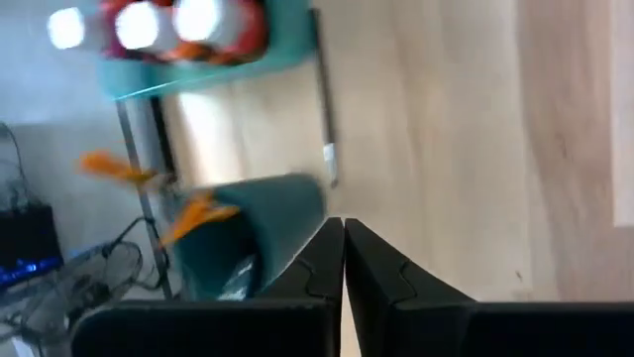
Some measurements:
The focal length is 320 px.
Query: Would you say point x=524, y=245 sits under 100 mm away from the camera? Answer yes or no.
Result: no
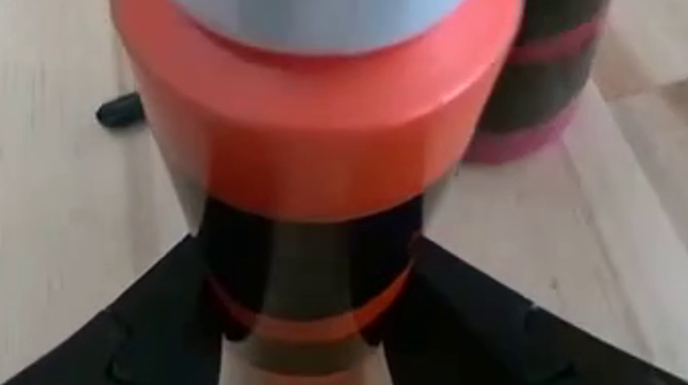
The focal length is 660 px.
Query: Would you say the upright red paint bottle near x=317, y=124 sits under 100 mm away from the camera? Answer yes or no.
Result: yes
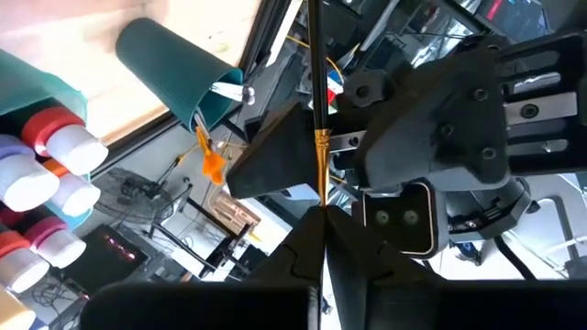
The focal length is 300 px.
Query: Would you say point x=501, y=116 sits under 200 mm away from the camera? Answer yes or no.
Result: yes
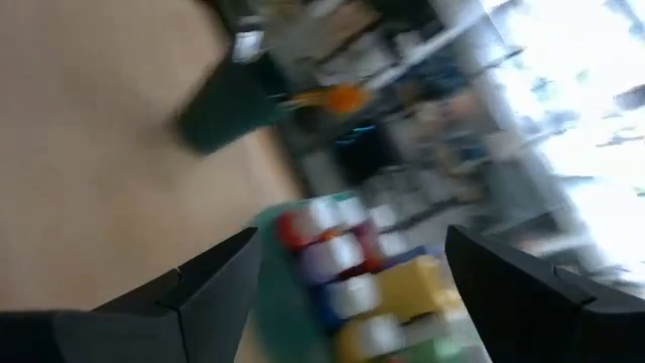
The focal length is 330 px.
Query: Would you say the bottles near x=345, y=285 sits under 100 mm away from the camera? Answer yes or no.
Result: no
